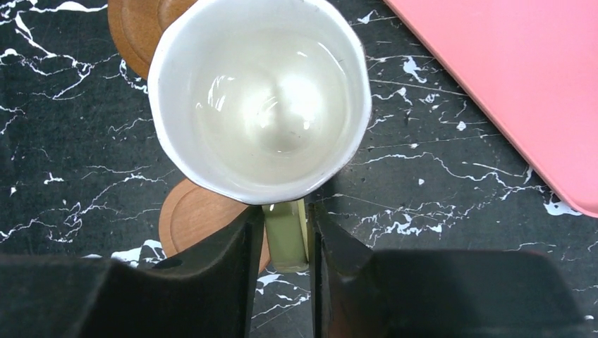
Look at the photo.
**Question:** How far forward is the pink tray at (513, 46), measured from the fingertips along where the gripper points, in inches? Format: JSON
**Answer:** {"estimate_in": 4.6}

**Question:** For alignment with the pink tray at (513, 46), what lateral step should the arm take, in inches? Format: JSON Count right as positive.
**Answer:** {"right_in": 6.2}

